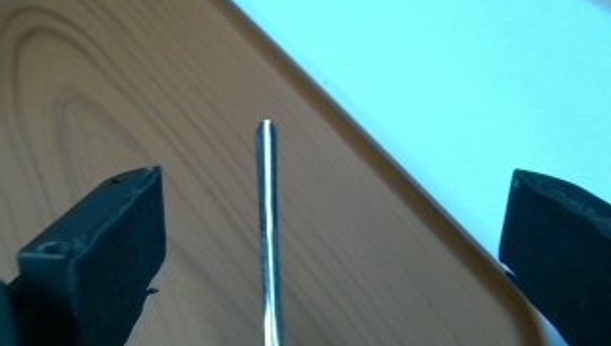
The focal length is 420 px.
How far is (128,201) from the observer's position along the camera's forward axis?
7.7 cm

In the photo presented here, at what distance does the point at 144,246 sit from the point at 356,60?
21.4cm

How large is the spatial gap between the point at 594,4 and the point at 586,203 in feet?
1.054

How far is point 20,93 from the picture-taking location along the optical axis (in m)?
0.236

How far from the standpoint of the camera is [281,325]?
0.572 ft

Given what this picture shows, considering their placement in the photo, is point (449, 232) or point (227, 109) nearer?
point (449, 232)

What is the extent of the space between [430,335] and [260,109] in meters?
0.142

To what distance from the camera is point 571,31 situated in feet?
0.980

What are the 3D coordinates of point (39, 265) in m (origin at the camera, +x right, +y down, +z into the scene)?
(-0.039, 0.013, 0.060)

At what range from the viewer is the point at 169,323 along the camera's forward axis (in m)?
0.172

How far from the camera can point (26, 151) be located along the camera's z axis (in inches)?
8.45

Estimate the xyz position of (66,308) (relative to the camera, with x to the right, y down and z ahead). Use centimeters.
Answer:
(-3.5, 2.0, 6.1)

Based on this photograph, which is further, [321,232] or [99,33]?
[99,33]

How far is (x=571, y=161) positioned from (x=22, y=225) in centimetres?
28.3

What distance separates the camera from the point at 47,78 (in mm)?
243

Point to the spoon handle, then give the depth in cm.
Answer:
[269,234], 19.2 cm

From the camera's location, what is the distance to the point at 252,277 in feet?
0.606

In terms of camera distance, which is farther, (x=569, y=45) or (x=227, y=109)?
(x=569, y=45)
